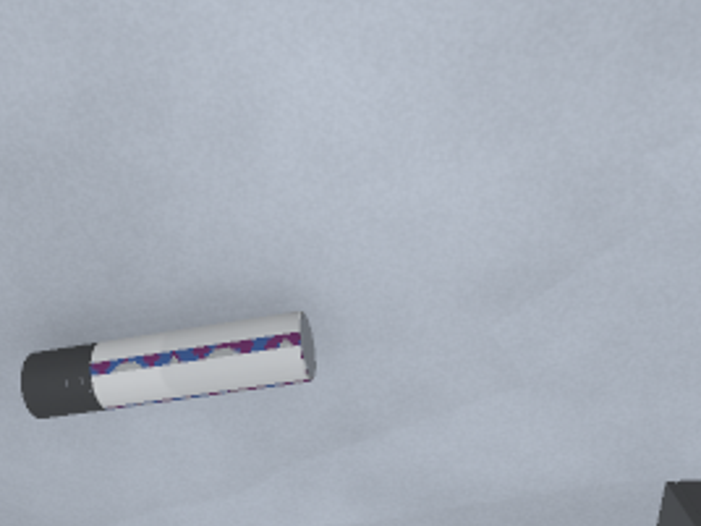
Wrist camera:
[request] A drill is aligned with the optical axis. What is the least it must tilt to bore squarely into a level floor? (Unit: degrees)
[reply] 33
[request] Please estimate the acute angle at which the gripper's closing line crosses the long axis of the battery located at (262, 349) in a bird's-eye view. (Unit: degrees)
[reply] 14
